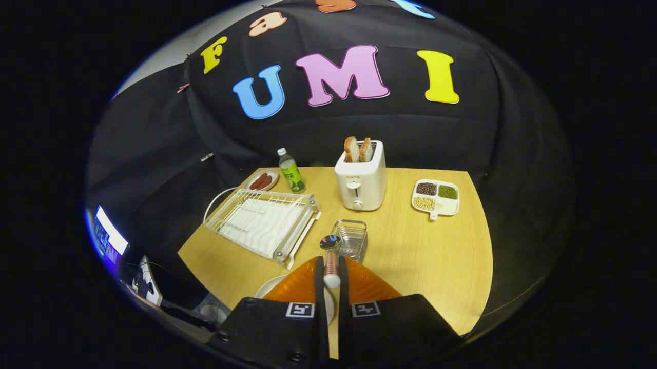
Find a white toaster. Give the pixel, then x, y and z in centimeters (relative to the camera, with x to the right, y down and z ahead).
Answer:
(361, 177), at (7.1, -4.1, 41.8)

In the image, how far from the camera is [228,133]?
91.4cm

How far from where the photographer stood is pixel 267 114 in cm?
74.2

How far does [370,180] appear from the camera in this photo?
0.421m

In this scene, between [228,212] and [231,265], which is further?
[228,212]

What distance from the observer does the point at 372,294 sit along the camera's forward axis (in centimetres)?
7.8

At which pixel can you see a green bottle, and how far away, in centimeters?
(290, 171), 59.5 centimeters

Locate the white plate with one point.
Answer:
(270, 288)

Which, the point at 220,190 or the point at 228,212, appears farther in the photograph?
the point at 220,190

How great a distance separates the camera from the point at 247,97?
693 millimetres

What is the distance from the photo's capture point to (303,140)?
0.793 meters

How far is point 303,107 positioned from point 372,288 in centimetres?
79.0

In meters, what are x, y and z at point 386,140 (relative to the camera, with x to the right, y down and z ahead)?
(0.232, -0.252, 0.667)

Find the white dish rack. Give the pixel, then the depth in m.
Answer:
(265,222), 0.553 m

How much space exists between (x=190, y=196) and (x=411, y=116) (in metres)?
1.443

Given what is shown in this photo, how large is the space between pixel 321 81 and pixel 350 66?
5.83 inches

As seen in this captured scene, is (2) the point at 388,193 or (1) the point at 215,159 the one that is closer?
(2) the point at 388,193

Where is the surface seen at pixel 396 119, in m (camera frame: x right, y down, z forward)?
(0.259, -0.333, 0.591)

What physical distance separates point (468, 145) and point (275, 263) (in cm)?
90.9

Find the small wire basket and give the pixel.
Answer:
(350, 237)

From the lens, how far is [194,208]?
0.926m

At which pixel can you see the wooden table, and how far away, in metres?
[425, 257], 0.324 metres

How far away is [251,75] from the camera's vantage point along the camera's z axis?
0.590m
